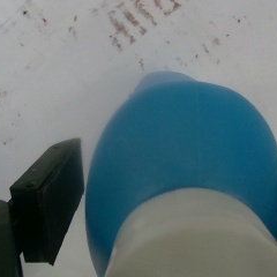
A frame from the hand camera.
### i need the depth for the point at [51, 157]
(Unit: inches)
3.5 inches or so.

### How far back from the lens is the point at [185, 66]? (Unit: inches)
8.5 inches.

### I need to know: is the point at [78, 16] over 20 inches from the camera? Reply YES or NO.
NO

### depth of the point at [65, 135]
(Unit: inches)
That's 9.2 inches.

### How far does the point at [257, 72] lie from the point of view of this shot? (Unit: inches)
Estimated at 8.4 inches.

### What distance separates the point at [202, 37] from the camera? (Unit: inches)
Around 8.2 inches.

